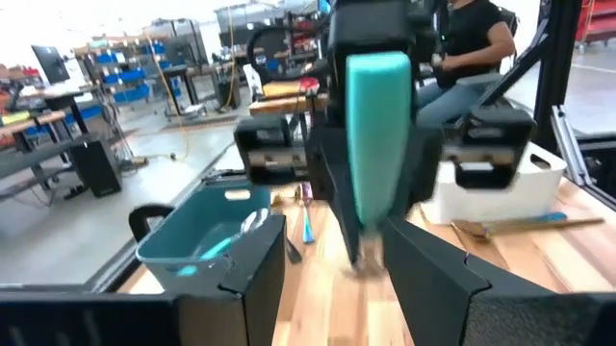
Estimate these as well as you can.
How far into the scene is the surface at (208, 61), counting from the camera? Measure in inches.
198.4 inches
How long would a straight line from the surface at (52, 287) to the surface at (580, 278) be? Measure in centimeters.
253.1 centimeters
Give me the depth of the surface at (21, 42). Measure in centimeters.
383.1 centimeters
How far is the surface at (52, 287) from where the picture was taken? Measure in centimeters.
191.2 centimeters
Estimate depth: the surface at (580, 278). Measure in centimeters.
35.7 centimeters
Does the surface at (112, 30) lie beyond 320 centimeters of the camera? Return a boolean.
True
